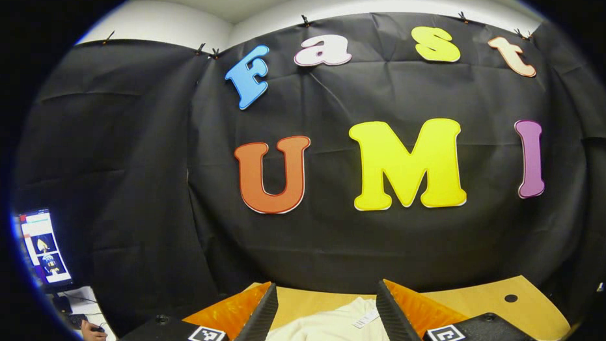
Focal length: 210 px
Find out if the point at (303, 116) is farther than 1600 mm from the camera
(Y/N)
N
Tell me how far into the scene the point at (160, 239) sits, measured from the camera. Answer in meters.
I'd say 0.722 m.
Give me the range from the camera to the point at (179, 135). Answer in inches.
Roughly 34.4 in.
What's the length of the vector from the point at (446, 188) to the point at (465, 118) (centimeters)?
That's roughly 26.1 cm.
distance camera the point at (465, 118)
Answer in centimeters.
That's 47.9 cm.
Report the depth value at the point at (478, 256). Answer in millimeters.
Estimated at 438 mm.
